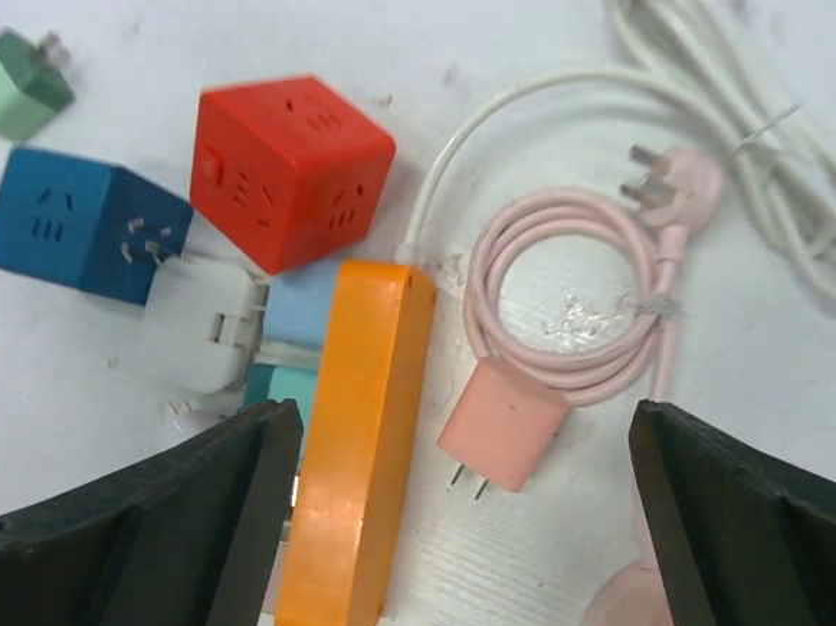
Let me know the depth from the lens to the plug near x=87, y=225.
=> The plug near x=87, y=225 sits about 27.4 centimeters away.
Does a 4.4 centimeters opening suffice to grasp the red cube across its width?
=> no
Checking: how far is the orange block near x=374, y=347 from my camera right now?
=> The depth is 25.4 centimeters.
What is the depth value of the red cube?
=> About 23.8 centimeters from the camera.
